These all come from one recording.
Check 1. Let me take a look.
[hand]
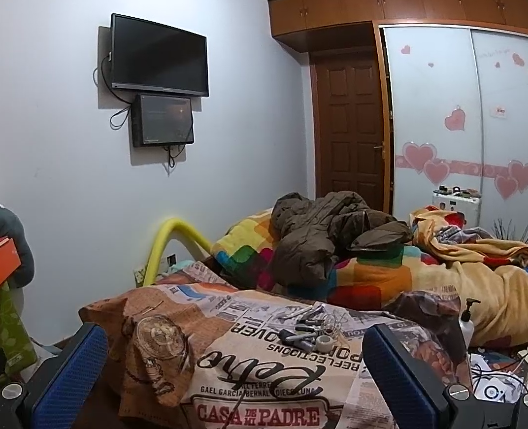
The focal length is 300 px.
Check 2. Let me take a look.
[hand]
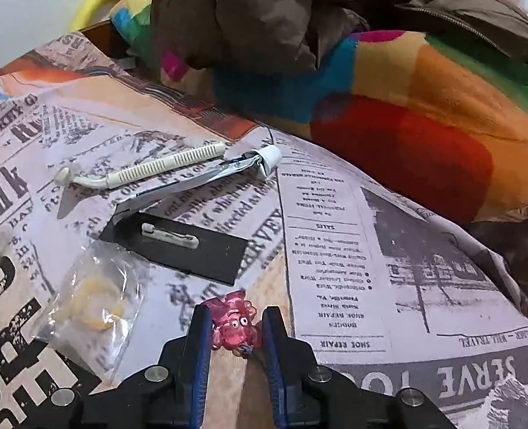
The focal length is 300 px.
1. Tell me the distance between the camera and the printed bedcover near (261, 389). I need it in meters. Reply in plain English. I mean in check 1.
Roughly 0.53 metres from the viewpoint.
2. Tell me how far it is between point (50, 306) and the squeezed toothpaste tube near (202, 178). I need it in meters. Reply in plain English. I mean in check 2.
Estimated: 0.10 metres.
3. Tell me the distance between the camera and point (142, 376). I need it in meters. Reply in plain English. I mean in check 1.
Around 0.59 metres.
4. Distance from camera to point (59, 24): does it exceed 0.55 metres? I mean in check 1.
yep
